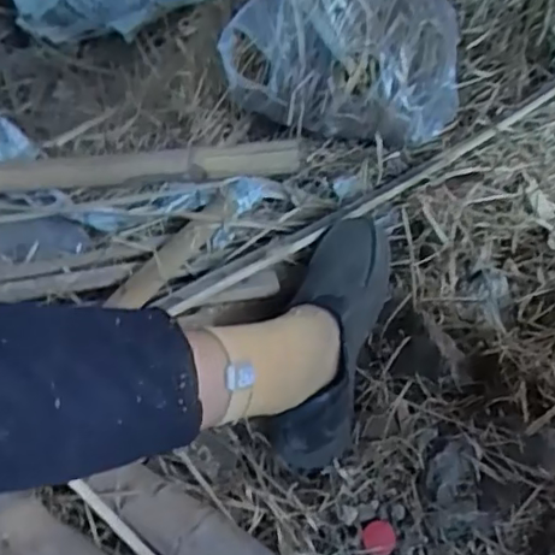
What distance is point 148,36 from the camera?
1116 millimetres

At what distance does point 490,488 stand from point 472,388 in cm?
9.8

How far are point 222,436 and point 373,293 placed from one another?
8.00 inches

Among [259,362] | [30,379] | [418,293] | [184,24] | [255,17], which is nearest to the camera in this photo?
[30,379]

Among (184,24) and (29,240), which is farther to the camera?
(184,24)

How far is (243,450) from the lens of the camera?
658 mm

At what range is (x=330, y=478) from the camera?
0.66m

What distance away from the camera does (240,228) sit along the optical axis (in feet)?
2.69

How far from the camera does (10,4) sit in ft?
4.38

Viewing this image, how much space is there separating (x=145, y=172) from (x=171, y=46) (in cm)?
31.1

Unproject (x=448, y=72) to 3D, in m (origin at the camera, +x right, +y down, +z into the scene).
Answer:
(0.209, -0.250, 0.850)

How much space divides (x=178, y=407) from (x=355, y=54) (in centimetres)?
50.4

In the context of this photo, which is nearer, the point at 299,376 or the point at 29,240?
the point at 299,376

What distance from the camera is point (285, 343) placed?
64.3 cm

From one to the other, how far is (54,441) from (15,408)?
42mm

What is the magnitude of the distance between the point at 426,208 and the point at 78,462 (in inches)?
18.44

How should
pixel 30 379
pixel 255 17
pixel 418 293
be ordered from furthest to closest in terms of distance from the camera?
1. pixel 255 17
2. pixel 418 293
3. pixel 30 379

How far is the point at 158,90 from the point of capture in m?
0.98

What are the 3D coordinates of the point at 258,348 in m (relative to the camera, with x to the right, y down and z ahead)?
(-0.017, 0.064, 0.635)

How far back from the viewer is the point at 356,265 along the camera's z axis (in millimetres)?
715

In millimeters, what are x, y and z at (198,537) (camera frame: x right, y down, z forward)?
(-64, 209, 566)

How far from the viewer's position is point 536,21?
99.1 centimetres
